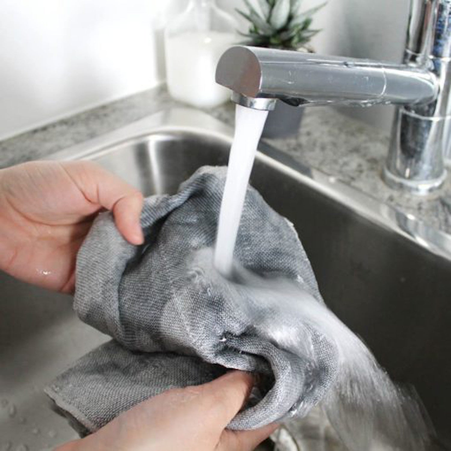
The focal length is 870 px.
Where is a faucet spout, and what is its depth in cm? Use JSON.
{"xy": [322, 78], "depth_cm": 63.6}
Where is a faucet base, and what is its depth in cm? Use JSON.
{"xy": [413, 183], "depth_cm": 85.7}
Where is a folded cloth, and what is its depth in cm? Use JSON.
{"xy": [194, 311], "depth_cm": 67.1}
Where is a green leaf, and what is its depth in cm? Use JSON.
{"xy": [257, 21], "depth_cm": 90.1}
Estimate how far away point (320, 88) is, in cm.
63.7
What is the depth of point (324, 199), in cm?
86.2
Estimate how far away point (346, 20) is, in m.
0.956
